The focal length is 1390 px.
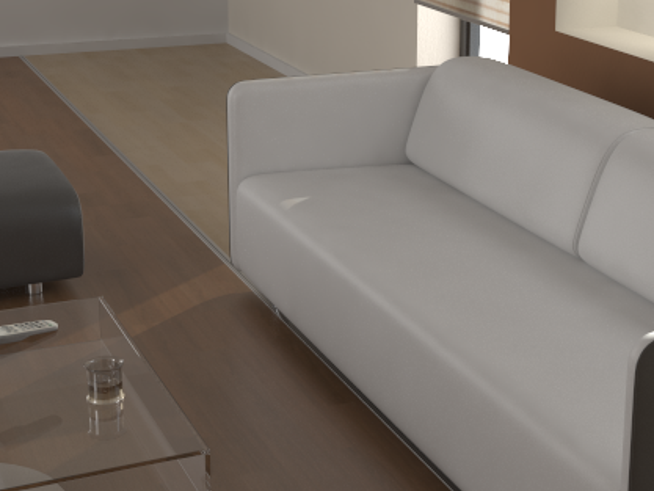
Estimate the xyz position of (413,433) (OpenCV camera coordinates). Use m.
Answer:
(0.20, 0.43, 3.20)

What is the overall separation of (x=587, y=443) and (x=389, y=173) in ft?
6.20

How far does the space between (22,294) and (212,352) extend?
30.6 inches

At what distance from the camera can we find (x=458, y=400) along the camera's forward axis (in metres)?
2.94

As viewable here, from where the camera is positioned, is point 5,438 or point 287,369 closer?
point 5,438

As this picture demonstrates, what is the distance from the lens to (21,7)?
315 inches

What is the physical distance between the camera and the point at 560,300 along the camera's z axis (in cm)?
324

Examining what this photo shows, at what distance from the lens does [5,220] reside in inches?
166

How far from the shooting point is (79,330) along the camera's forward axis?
332cm

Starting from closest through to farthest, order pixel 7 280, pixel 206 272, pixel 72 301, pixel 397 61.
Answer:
pixel 72 301 → pixel 7 280 → pixel 206 272 → pixel 397 61

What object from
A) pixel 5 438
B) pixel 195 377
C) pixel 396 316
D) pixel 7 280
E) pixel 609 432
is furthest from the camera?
pixel 7 280

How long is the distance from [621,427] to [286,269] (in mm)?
1490

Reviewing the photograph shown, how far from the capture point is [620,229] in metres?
3.34

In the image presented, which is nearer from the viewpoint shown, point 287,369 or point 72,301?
point 72,301

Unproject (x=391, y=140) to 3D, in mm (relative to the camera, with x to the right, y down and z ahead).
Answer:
(205, -335, 4432)

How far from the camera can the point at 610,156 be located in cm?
346

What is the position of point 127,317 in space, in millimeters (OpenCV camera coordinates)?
(-581, 209, 4205)

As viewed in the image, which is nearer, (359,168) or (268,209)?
(268,209)

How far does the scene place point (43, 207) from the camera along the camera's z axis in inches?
167

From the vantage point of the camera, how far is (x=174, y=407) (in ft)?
9.55

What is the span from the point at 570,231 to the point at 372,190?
763mm

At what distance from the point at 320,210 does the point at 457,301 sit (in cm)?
79

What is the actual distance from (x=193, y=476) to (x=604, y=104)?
159 cm
